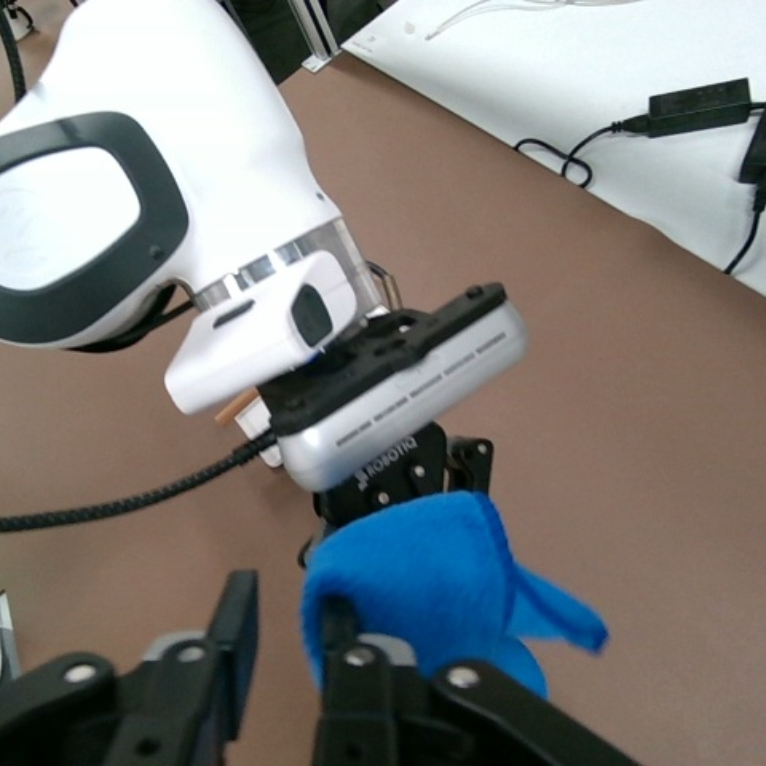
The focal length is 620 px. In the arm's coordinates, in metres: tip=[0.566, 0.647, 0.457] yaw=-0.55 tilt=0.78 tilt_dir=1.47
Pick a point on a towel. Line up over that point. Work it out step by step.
Towel: pixel (426, 570)
Spot straight below the gripper: (533, 721)
Gap right in the picture ≈ 0.038 m, after correcting for the viewing angle (in raw pixels, the point is left of the landing spot)
Gap up in the picture ≈ 0.005 m
Picture right, in the arm's axes = (cos(yaw), sin(yaw)) = (cos(-0.55), sin(-0.55)) = (0.853, -0.523)
Picture up, in the arm's axes = (-sin(yaw), cos(yaw)) = (0.523, 0.853)
Move = gap right * picture right + gap up * picture up = 0.038 * (0.853, -0.523) + 0.005 * (0.523, 0.853) = (0.035, -0.016) m
Goal = tip + move = (0.566, 0.647) + (0.035, -0.016) = (0.601, 0.631) m
Length of the move = sqrt(0.035^2 + (-0.016)^2) = 0.038 m
Lined up before moving (within 0.02 m)? 0.038 >= 0.02, so no
